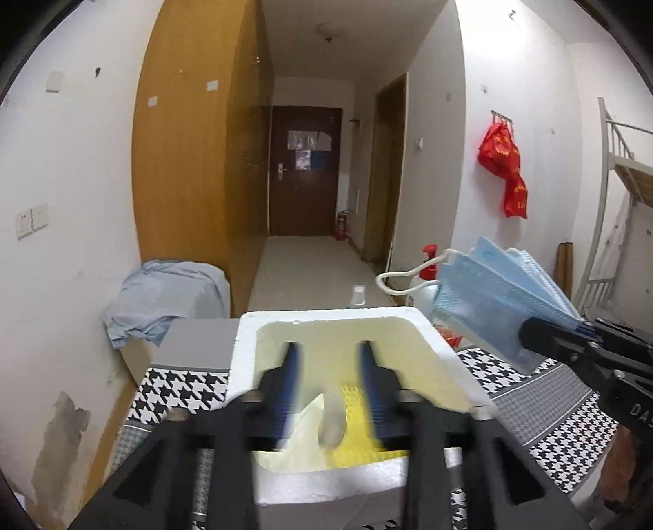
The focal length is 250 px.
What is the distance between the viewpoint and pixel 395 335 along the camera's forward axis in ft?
0.801

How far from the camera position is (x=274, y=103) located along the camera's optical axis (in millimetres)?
2945

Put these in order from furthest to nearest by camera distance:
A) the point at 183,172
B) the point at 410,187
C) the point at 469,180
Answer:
1. the point at 410,187
2. the point at 469,180
3. the point at 183,172

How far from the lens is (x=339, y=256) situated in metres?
3.123

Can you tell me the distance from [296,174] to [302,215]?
64.4 centimetres

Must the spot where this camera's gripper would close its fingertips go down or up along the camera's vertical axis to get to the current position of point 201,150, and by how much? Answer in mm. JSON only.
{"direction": "up", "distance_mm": 719}

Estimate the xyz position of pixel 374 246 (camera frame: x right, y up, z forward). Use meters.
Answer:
(0.542, 0.441, 2.937)

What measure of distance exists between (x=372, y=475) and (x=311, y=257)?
297.1 centimetres

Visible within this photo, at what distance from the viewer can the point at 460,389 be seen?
0.501 ft

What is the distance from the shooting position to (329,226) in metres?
3.894

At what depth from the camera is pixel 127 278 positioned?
106.2cm

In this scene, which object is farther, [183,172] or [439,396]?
[183,172]

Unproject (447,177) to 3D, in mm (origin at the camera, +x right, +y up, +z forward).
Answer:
(728, 654, 1322)

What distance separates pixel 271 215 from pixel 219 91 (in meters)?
2.800

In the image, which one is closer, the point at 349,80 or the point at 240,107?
the point at 240,107

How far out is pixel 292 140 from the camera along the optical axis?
323.8 cm

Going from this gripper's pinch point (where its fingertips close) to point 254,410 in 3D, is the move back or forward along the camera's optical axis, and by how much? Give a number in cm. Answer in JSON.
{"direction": "back", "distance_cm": 5.7}

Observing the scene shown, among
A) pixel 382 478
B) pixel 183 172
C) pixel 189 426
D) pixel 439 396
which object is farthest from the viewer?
pixel 183 172

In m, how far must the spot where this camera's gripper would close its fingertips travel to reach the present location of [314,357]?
0.122

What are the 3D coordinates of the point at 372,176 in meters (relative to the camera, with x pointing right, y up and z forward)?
(0.495, 1.200, 2.594)

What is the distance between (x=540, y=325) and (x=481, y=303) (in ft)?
0.129

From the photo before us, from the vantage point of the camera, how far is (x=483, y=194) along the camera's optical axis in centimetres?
123.5

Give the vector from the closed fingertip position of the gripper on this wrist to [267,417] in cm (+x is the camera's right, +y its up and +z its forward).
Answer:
(-2.0, -1.0, -5.7)

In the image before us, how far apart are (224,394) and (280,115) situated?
3.827 meters

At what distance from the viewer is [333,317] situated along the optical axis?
0.771 feet

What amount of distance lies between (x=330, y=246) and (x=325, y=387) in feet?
10.666
